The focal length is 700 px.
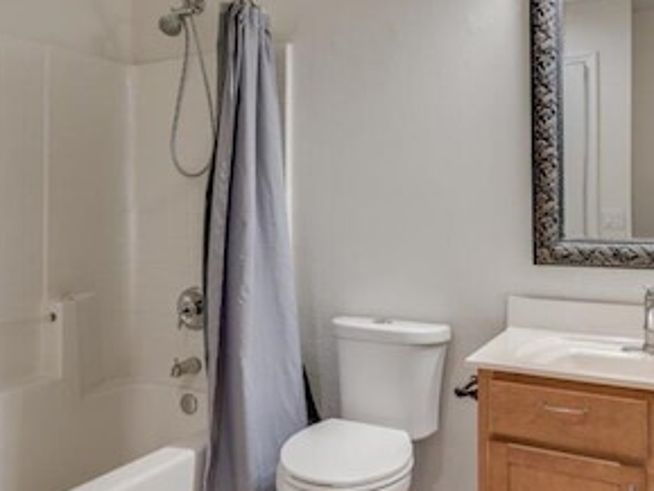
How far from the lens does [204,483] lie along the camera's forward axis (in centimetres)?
228

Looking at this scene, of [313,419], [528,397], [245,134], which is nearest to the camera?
[528,397]

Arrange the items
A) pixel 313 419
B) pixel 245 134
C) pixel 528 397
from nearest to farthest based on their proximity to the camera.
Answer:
pixel 528 397 → pixel 245 134 → pixel 313 419

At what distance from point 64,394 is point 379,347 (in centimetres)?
117

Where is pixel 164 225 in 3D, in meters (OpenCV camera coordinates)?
(-0.70, -0.09, 2.90)

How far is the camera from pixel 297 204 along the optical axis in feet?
9.09

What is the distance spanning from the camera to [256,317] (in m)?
2.32

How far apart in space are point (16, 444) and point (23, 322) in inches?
17.0

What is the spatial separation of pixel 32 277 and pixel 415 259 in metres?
1.41

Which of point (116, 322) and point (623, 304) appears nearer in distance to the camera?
point (623, 304)

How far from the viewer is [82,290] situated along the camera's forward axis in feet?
8.89

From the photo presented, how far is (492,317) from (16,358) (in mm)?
1670

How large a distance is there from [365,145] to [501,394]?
108 centimetres

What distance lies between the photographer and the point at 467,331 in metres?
2.55

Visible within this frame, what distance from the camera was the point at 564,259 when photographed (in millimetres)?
2418

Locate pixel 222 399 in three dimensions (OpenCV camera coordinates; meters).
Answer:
(-0.35, 0.50, 2.29)

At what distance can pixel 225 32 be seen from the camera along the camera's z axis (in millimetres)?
2343

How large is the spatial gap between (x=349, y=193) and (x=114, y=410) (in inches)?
50.8

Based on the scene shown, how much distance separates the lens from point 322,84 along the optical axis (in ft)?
8.94

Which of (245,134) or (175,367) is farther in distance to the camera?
(175,367)

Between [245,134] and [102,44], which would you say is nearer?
[245,134]

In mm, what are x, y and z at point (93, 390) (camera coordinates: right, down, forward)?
(-932, 579, 2700)

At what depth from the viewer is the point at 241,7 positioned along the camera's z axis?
2.35m
